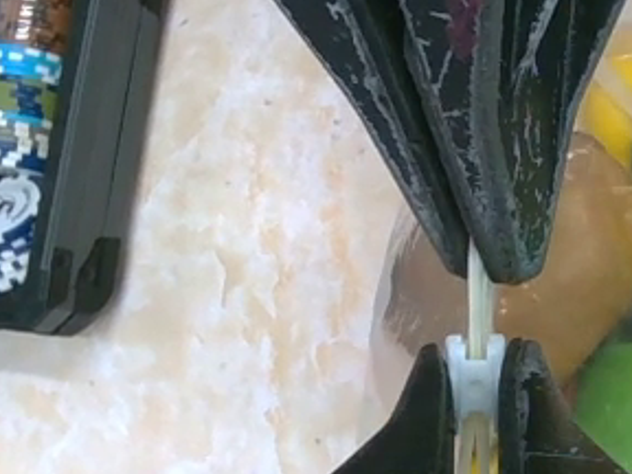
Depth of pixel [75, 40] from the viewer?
17.7 inches, roughly.
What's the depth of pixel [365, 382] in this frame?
About 16.1 inches.
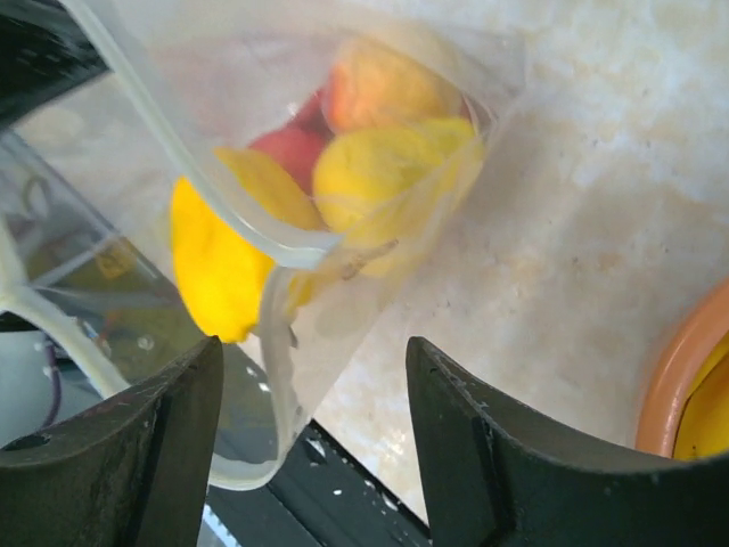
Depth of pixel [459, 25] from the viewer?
13.7 inches, roughly.
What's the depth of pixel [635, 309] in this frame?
About 11.8 inches.
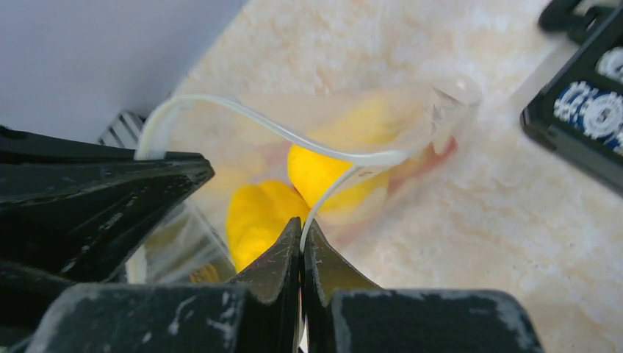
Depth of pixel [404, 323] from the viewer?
1.3 inches, roughly.
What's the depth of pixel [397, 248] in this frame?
About 14.7 inches.
